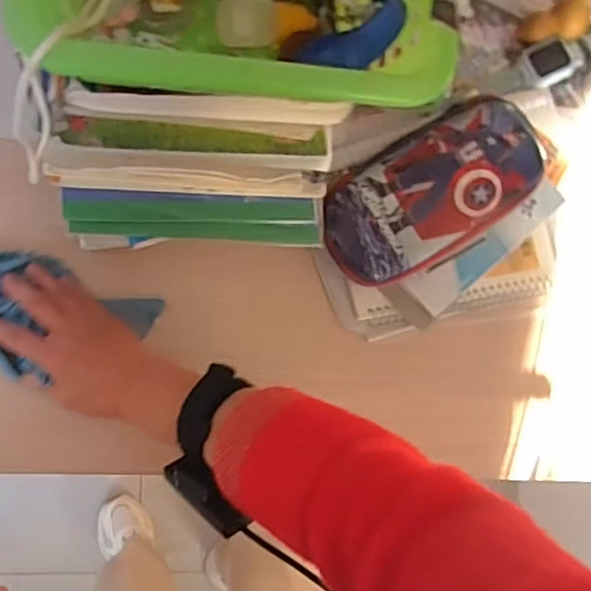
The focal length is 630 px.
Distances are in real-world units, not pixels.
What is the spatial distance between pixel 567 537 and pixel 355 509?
750mm

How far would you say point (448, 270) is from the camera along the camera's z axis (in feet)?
2.046

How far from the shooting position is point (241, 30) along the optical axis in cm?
37.0

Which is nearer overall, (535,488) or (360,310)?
(360,310)

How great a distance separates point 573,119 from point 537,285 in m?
0.189

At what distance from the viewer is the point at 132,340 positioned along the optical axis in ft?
1.533

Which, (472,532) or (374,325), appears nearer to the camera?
(472,532)

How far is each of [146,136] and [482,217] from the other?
32.6 centimetres

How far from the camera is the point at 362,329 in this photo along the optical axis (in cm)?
60.5

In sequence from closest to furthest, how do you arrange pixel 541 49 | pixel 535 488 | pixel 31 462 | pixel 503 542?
pixel 503 542 < pixel 31 462 < pixel 541 49 < pixel 535 488

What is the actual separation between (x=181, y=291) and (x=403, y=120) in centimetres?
28.3

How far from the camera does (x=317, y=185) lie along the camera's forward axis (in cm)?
50.6

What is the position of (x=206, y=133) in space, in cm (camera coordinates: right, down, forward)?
(-6.5, -11.1, 45.0)

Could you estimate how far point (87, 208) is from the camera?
455mm

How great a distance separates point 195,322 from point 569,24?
1.561 ft

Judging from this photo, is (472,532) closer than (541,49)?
Yes

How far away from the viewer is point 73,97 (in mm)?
389

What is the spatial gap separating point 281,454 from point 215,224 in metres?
0.221

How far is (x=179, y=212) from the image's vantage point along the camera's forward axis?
0.484 meters

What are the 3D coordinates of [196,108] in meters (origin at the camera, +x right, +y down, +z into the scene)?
(-0.067, -0.120, 0.421)

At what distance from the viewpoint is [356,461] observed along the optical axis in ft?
1.037

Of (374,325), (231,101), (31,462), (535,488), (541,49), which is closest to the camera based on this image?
(231,101)

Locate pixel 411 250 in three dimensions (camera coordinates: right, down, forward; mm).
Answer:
(97, -37, 588)
